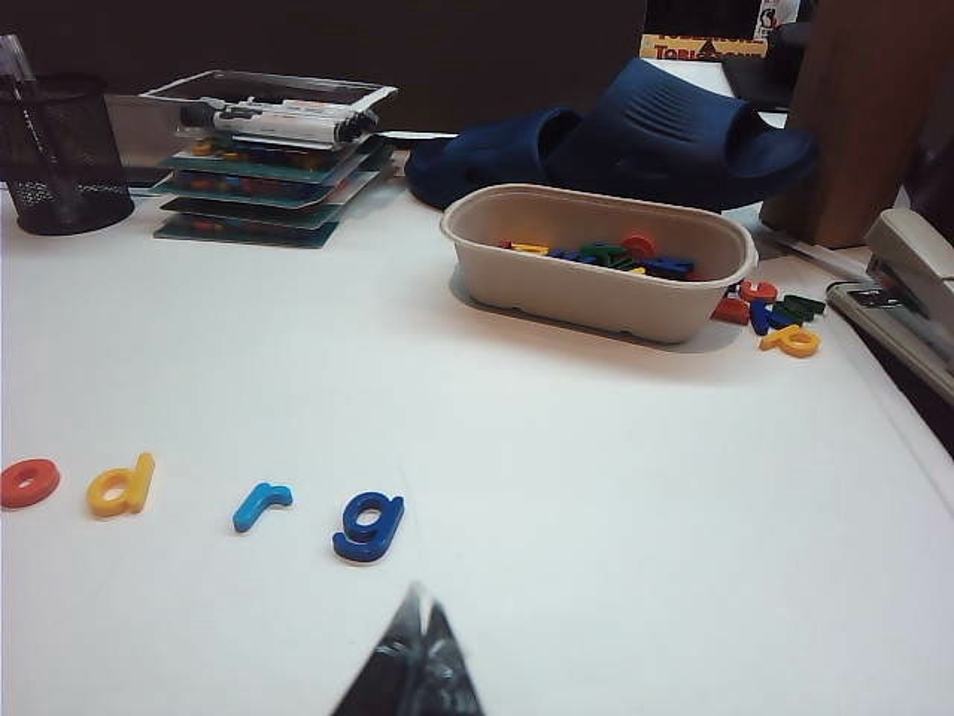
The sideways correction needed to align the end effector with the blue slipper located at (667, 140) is 4.9 in to the right.
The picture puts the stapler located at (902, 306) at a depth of 16.6 in.
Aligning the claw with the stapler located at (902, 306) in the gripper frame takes 10.2 in to the right and 4.4 in down.
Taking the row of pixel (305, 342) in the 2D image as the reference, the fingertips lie below it.
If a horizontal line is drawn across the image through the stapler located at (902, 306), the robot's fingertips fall below it.
